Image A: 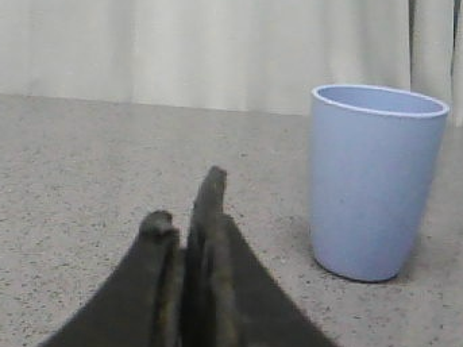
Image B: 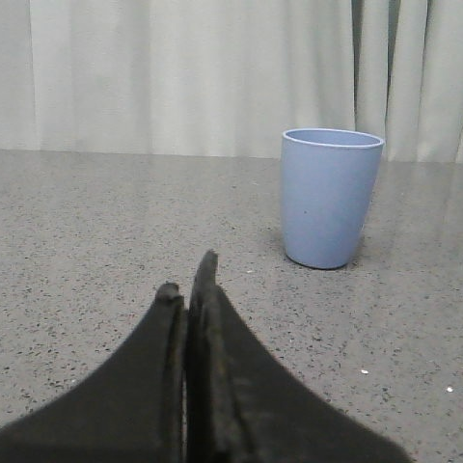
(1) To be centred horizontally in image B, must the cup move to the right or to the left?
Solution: Left
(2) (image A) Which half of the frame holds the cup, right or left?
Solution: Right
